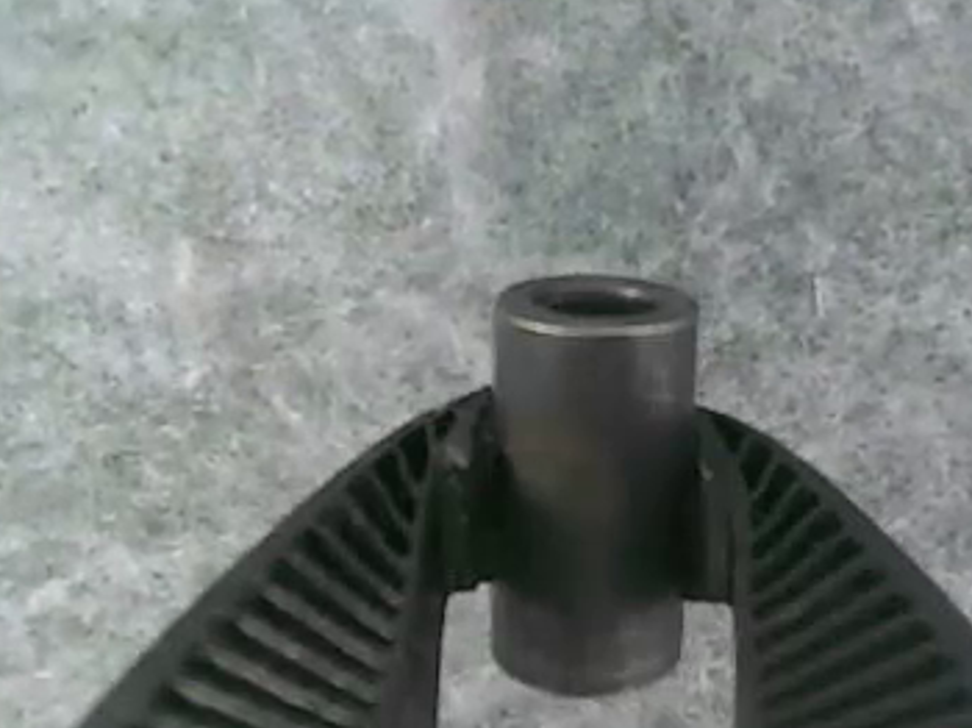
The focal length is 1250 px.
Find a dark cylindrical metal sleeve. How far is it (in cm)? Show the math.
Pixel: (595, 354)
Endpoints: (592, 693), (596, 276)
Size in the image = sqrt((596 - 592)^2 + (693 - 276)^2) = 417 px
Actual size ≈ 4.1 cm
Distance = focal length * actual size / size in the image = 1250 * 4.1 / 417 = 12.3 cm
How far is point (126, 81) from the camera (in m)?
0.155
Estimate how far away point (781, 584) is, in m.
0.103
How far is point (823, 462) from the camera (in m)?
0.159
